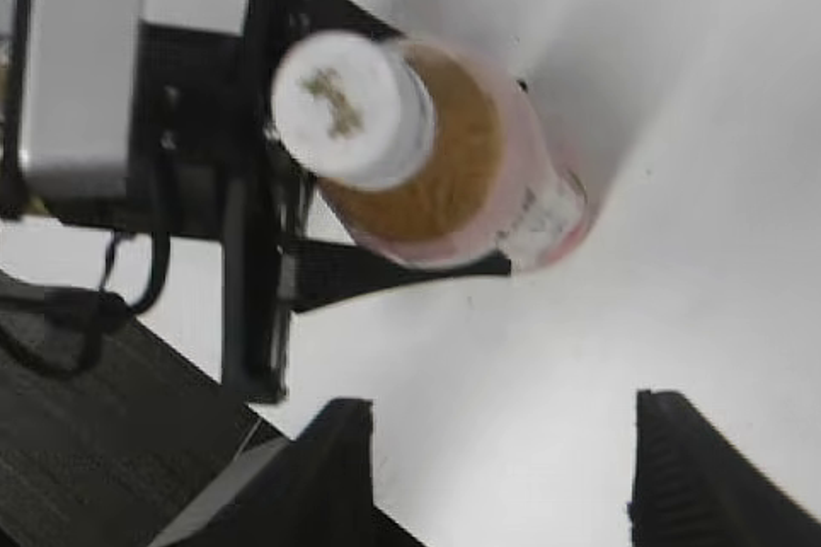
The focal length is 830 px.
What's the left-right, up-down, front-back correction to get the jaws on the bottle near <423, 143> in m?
0.017 m to the left, 0.022 m up and 0.092 m forward, gripper frame.
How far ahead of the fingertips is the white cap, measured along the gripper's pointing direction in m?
Something like 0.078 m.
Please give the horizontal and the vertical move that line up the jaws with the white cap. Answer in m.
Correction is 0.030 m to the left and 0.032 m up.
